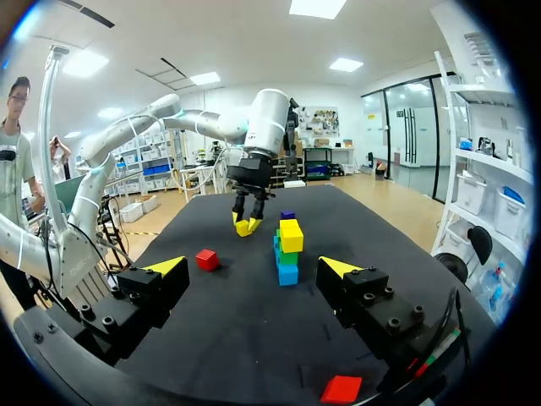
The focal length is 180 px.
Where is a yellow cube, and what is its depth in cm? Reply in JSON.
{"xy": [292, 237], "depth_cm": 26.1}
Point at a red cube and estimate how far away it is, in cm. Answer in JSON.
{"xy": [207, 260], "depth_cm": 31.6}
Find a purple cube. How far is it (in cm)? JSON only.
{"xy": [288, 215], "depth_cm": 48.8}
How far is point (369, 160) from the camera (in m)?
4.331
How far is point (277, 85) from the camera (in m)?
3.988
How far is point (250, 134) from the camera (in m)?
0.427
